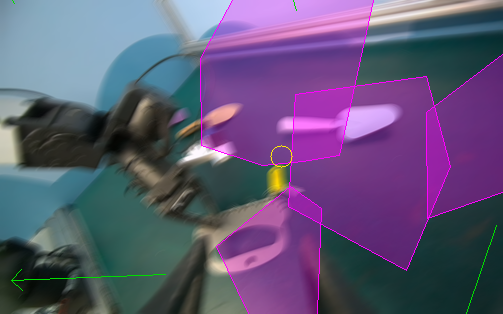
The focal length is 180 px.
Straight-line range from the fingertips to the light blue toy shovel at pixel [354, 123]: 0.308 meters.
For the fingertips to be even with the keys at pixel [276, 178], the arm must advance 0.199 meters.
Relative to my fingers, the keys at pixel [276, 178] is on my right.
